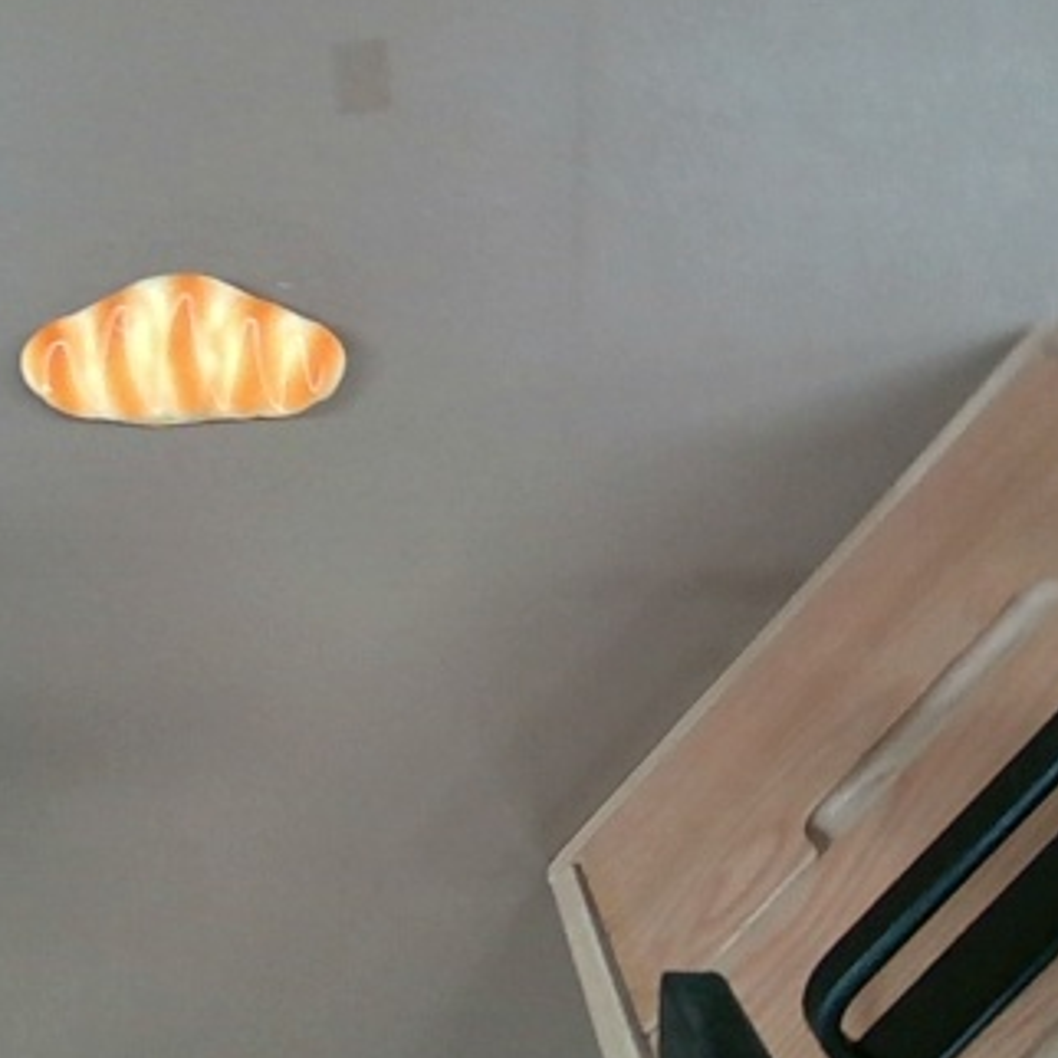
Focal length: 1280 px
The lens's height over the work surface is 56.1 cm.
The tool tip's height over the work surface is 41.1 cm.
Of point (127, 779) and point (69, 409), point (127, 779) is lower.
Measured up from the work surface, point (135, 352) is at 3.2 cm.
